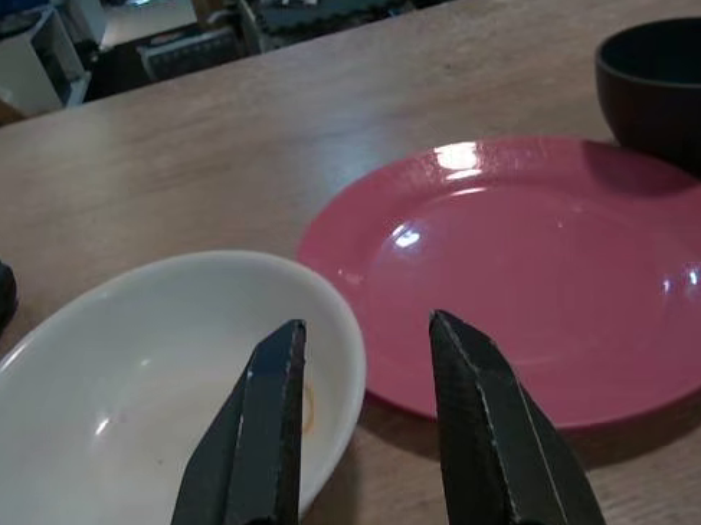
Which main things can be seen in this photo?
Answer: White bowl, pink plate, dark bowl, gripper fingers, tabletop
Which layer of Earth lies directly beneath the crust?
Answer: The mantle lies directly beneath Earth's crust.
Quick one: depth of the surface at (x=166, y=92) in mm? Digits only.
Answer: 607
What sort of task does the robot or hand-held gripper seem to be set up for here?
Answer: Picking up or moving dishes
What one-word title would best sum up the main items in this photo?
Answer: Tableware
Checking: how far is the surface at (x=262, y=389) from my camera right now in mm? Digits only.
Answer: 83
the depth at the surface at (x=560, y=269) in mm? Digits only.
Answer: 284
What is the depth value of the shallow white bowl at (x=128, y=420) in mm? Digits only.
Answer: 249
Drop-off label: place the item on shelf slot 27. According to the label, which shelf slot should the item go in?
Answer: The item should go in shelf slot 27.
